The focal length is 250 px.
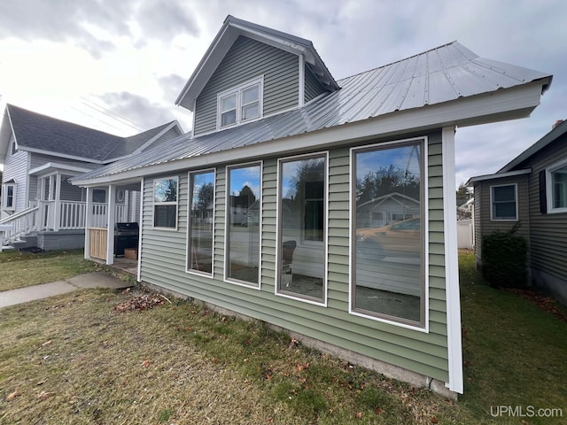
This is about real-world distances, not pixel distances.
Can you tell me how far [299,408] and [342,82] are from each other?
700 cm

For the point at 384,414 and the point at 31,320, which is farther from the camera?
the point at 31,320

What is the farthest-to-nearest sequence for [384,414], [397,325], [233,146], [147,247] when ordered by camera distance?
[147,247] → [233,146] → [397,325] → [384,414]

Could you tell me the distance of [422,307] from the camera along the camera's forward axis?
2.75 metres

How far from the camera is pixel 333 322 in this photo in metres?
3.31

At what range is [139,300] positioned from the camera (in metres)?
5.39

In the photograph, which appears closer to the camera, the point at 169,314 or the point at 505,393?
the point at 505,393

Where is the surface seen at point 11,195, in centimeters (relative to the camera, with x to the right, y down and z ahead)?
(-1563, -99, 1415)

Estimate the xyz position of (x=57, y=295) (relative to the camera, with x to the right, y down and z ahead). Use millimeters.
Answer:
(-5089, 1862, 5527)

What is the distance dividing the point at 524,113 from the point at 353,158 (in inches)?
64.8

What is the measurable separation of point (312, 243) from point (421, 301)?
1640 mm

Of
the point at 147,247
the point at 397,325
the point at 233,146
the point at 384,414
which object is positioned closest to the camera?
the point at 384,414

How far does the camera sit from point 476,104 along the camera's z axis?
2328 millimetres

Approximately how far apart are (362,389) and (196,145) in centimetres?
559

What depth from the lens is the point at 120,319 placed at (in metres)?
4.46

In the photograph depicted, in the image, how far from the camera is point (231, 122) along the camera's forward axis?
646 centimetres

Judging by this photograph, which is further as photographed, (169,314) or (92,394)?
(169,314)

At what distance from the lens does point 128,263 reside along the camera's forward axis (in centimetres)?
815

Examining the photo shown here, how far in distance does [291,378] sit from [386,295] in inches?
60.3

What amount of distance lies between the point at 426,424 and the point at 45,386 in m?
4.00

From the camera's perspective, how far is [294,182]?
396 centimetres

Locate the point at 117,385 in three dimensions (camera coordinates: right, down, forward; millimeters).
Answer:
(-1870, 1950, 2768)

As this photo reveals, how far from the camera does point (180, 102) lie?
7133 mm
